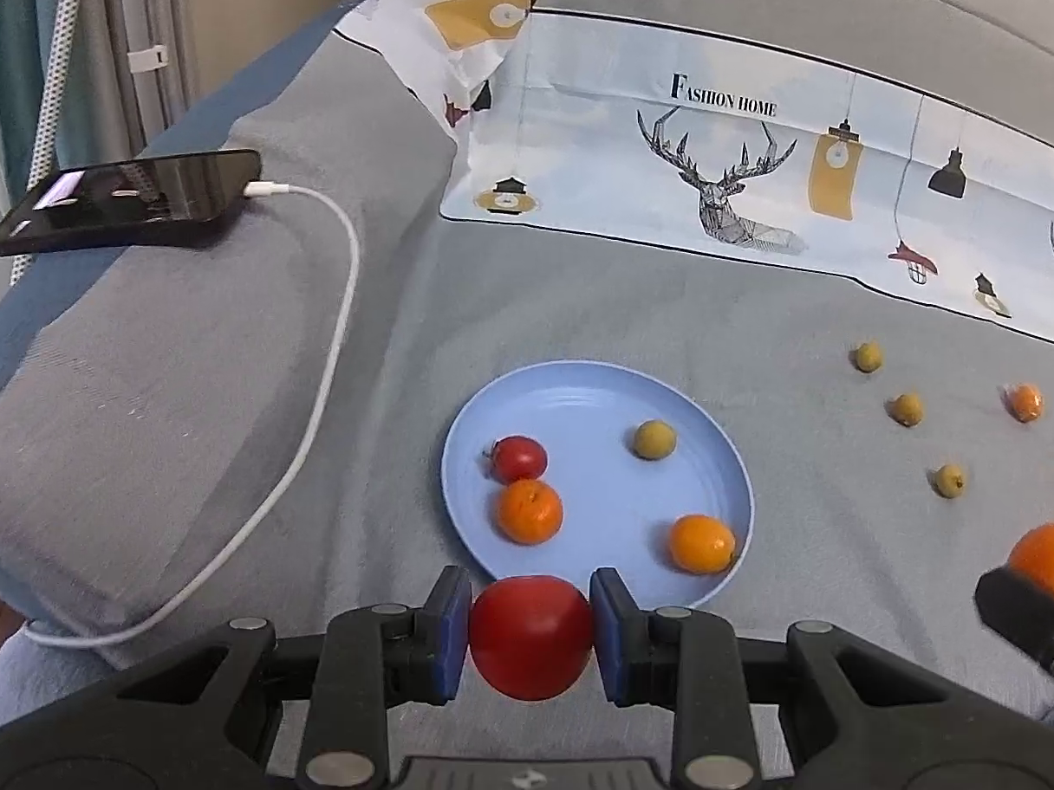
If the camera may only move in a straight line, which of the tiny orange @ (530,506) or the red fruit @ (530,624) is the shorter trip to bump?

the red fruit

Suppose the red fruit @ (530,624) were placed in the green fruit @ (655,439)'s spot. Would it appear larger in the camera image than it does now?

no

